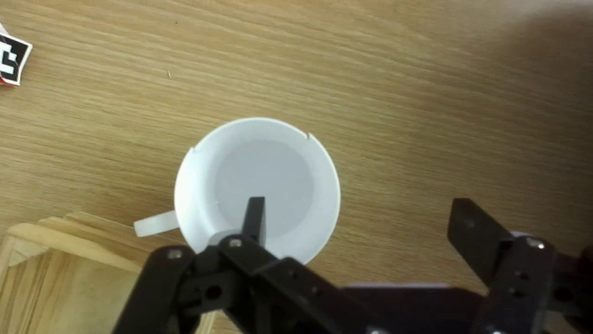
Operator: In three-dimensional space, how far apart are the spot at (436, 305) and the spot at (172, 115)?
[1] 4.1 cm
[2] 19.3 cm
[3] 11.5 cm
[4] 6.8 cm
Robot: 2
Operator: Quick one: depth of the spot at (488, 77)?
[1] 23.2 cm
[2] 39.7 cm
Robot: 1
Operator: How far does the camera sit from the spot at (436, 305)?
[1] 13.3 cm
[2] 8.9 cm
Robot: 2
